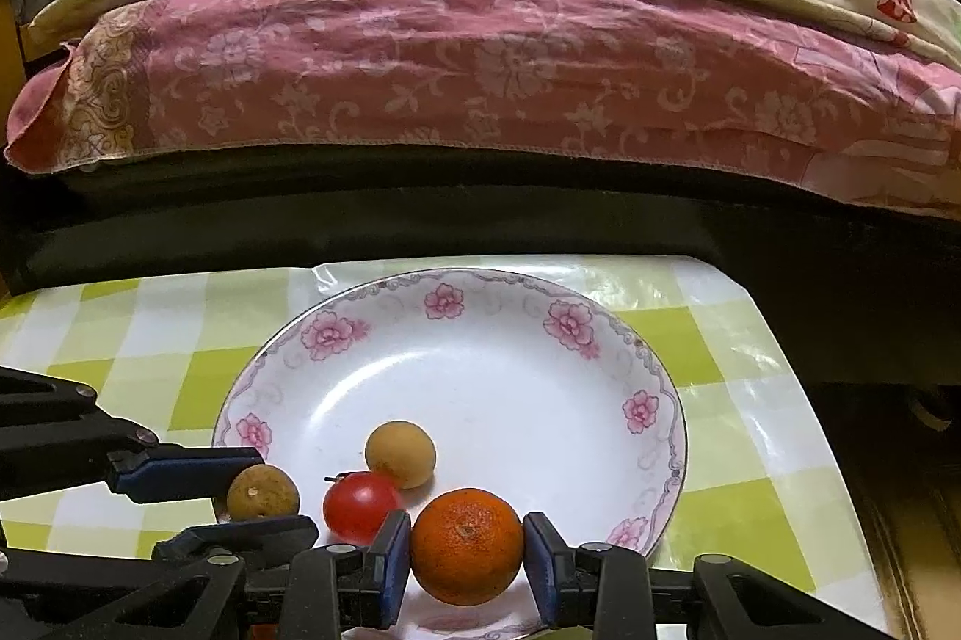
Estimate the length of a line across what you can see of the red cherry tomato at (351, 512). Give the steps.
True size ≈ 2.8 cm
Edge pixels: (331, 535), (385, 475)
Size in pixels = √((385 - 331)² + (535 - 475)²) = 81 px
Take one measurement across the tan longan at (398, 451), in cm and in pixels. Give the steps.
True size ≈ 2.8 cm
Edge pixels: (371, 432), (433, 475)
Size in pixels = √((433 - 371)² + (475 - 432)²) = 75 px
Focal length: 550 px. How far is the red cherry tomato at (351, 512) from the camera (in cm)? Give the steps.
Distance from the camera = focal length × true size / size in pixels = 550 × 2.8 / 81 = 19.0 cm
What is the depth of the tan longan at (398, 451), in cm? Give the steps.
Distance from the camera = focal length × true size / size in pixels = 550 × 2.8 / 75 = 20.5 cm
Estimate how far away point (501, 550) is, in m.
0.130
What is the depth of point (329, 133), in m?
0.270
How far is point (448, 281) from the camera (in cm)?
25.8
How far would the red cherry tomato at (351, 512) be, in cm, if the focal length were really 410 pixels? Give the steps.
Distance from the camera = focal length × true size / size in pixels = 410 × 2.8 / 81 = 14.2 cm
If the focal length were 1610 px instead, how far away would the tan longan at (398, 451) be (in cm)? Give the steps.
Distance from the camera = focal length × true size / size in pixels = 1610 × 2.8 / 75 = 60.1 cm
